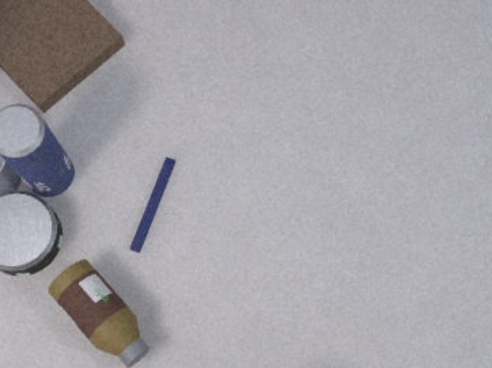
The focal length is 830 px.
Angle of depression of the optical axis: 72°
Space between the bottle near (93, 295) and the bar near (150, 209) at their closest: 1.7 inches
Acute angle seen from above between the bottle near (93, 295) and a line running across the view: 48°
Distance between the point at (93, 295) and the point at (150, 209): 4.7 inches
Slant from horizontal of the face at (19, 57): 0°
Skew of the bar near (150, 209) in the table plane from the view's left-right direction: 70°
